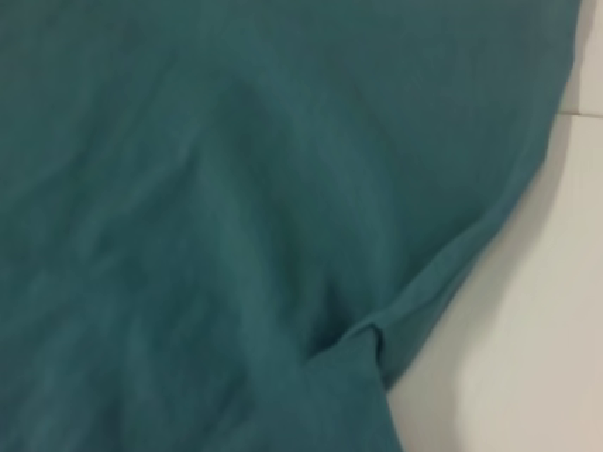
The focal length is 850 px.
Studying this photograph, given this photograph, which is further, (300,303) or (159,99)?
(159,99)

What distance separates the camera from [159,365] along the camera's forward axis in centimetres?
28.0

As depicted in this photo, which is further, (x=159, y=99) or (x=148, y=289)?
(x=159, y=99)

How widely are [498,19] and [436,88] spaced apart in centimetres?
5.1

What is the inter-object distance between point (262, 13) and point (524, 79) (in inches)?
4.77

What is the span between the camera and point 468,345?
27.6cm

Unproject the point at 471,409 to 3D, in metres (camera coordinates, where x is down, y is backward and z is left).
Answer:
(0.055, -0.262, -0.051)

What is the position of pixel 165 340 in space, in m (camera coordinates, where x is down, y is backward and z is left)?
(0.039, -0.286, 0.046)

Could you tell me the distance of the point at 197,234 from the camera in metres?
0.312

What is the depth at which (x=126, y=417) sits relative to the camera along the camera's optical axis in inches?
10.60

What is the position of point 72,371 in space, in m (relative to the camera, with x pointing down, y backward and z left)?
(0.048, -0.281, 0.076)

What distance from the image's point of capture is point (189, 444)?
261 millimetres

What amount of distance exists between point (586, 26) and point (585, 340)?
15.4 cm

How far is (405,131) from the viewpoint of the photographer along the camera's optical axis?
0.334 m

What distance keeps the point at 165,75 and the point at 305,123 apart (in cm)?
7.1

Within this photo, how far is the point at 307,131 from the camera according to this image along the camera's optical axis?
33.9 cm

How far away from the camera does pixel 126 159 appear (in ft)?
1.114

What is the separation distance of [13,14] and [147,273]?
0.589 feet

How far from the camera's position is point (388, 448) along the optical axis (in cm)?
25.3

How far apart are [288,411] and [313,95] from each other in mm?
142

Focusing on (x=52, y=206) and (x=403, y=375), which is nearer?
(x=403, y=375)
